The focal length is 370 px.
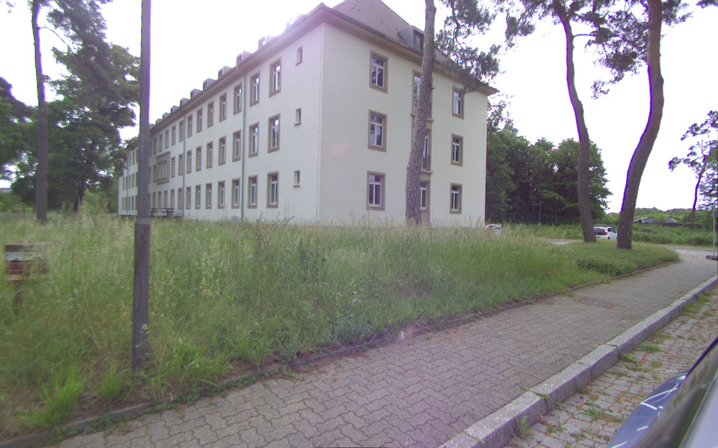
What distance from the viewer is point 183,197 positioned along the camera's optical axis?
3833cm

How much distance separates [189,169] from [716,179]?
235 feet

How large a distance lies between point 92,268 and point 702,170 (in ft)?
241

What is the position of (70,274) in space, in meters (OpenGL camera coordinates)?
(-2.62, -0.49, -3.44)

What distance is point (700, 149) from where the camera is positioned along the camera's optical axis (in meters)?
59.2

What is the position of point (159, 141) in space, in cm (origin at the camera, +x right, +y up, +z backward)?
(-2451, 946, -4675)

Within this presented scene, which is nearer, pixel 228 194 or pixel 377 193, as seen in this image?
pixel 377 193

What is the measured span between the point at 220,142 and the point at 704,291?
30.6 metres

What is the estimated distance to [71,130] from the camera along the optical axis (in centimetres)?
4434

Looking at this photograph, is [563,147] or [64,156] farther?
[563,147]

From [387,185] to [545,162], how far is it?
59.6m

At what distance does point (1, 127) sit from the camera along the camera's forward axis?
37.0 meters

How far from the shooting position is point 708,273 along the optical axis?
37.9 feet

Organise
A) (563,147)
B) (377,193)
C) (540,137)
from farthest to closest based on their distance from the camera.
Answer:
(540,137) → (563,147) → (377,193)

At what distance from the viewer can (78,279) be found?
347 centimetres

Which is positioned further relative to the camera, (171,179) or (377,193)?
(171,179)

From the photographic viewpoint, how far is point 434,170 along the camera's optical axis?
85.5ft

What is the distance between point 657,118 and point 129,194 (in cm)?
6740

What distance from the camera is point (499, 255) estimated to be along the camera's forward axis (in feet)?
23.9

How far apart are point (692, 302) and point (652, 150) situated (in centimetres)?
975

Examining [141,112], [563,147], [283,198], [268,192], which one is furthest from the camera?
[563,147]

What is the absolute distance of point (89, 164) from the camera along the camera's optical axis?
4164cm

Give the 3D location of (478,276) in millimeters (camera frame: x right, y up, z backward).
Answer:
(2281, -994, -6817)
